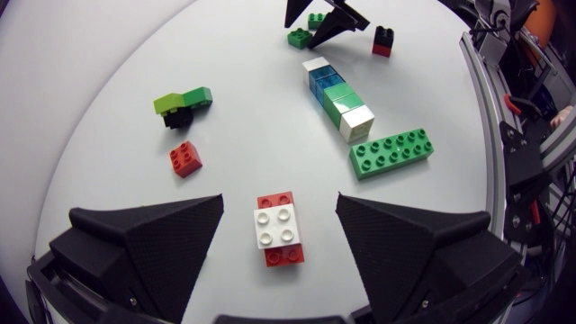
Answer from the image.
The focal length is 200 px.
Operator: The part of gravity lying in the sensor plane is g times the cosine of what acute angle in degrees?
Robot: 65°
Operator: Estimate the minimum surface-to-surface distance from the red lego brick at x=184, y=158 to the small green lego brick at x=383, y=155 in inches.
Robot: 6.6 inches
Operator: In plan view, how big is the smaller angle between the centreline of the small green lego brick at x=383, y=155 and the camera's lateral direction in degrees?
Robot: 11°
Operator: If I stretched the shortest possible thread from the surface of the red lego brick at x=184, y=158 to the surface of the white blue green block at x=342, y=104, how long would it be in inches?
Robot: 6.1 inches
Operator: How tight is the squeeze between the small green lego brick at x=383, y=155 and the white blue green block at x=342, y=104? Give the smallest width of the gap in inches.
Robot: 0.5 inches
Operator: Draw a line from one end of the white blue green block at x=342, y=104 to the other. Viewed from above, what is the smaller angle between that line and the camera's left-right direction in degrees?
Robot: 67°
